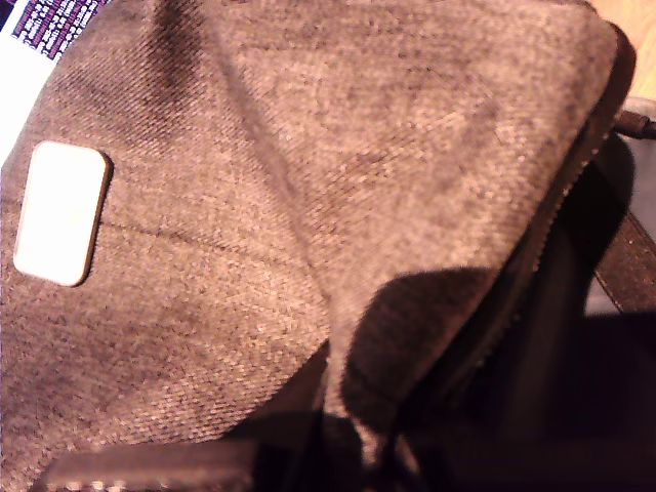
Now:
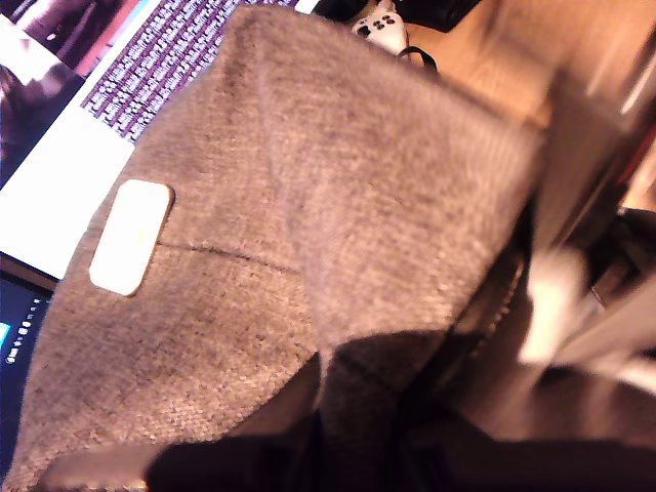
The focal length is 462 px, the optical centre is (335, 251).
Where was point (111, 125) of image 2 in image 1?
[51, 55]
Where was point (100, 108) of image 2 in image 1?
[37, 36]
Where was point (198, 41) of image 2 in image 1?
out of view
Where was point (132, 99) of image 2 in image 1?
[71, 24]
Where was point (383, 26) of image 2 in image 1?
out of view
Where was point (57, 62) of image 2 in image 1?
out of view
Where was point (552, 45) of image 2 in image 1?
out of view
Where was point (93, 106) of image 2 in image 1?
[28, 35]
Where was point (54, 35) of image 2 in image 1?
out of view
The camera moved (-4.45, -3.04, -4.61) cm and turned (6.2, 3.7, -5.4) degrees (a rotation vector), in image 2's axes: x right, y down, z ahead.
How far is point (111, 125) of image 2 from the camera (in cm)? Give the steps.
Same point in image 1: (51, 55)
Lens distortion: small
Without the rotation = (51, 55) rotated by (-6.2, -3.7, 5.4) degrees = (39, 78)
Disparity in x = 39 − 111 = -72 px
Pixels from centre = 39 − 335 = -296 px
Depth = (focal length × move right − pixels from centre × move ahead) / disparity = (462 × (-4.45) − (-296) × (-4.61)) / (-72) = (-2055.9 − 1364.56) / (-72) = -3420.46 / (-72) = 47.5 cm
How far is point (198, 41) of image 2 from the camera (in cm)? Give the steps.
Same point in image 1: out of view, so can't triangulate
Depth by eye ≈ 50.2 cm
